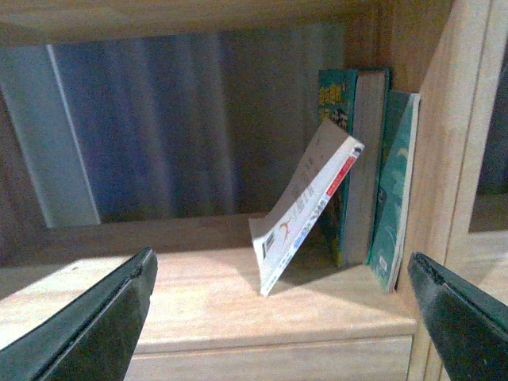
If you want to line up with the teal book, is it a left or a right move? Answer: right
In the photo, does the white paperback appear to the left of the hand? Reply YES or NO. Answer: NO
